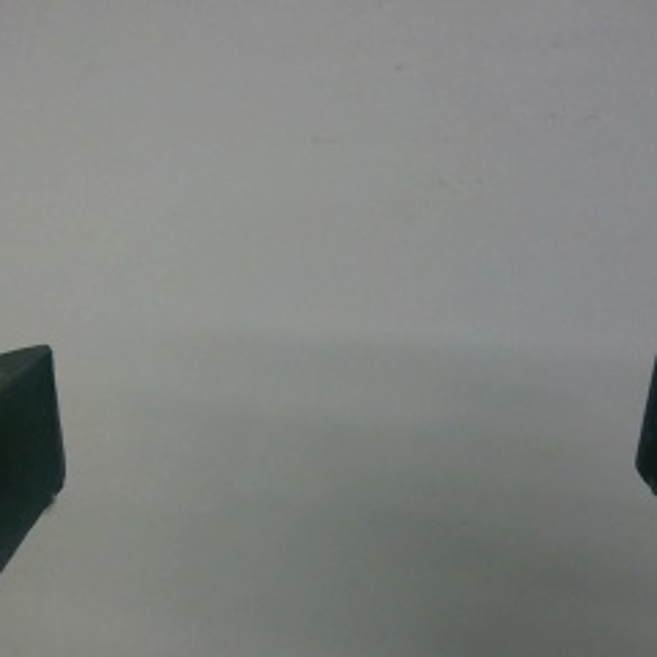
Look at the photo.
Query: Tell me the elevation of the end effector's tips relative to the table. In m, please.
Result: 0.057
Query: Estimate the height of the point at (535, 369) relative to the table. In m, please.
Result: 0.000
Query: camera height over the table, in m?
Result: 0.156
